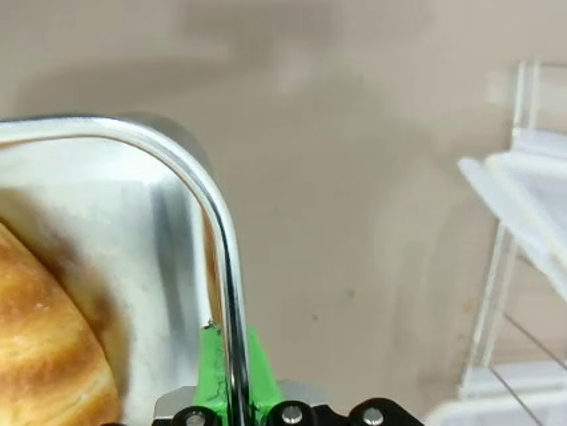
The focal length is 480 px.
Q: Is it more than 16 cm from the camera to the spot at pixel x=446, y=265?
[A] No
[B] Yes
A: [B] Yes
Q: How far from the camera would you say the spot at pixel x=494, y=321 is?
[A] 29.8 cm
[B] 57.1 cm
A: [A] 29.8 cm
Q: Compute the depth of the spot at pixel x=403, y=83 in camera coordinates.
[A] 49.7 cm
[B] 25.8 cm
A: [B] 25.8 cm
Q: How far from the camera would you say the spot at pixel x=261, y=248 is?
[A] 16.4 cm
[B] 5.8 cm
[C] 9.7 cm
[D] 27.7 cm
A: [D] 27.7 cm
